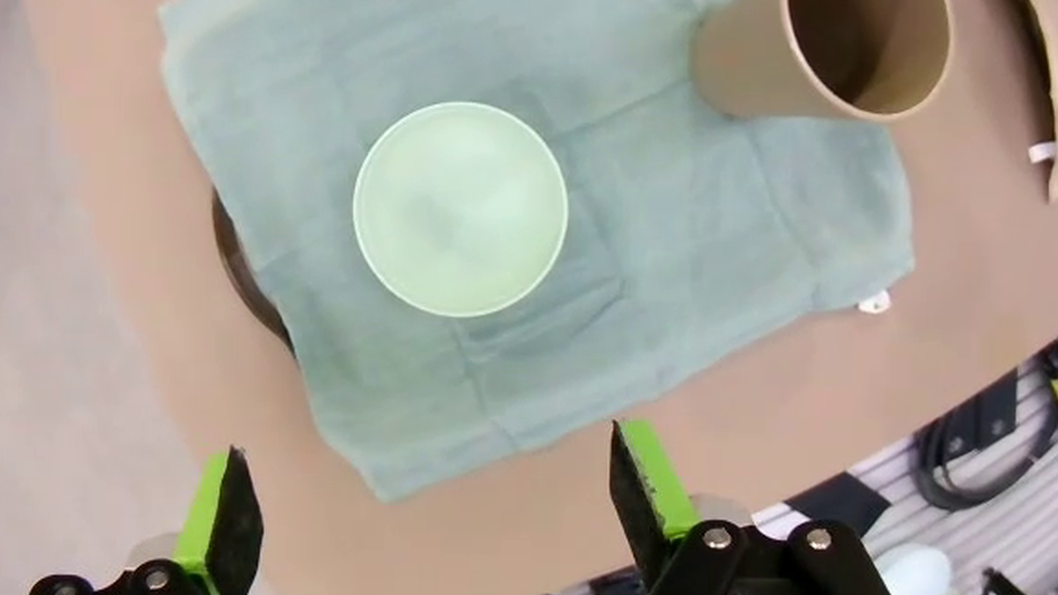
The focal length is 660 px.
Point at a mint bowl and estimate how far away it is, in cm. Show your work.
Location: (460, 207)
Edge pixels: (352, 209), (568, 209)
Size in pixels = 568 - 352 = 216 px
Actual size ≈ 11.7 cm
Distance from the camera = focal length · actual size / size in pixels = 660 · 11.7 / 216 = 35.7 cm
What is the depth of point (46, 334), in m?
1.36
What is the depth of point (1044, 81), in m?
0.38
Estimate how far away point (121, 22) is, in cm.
40.2
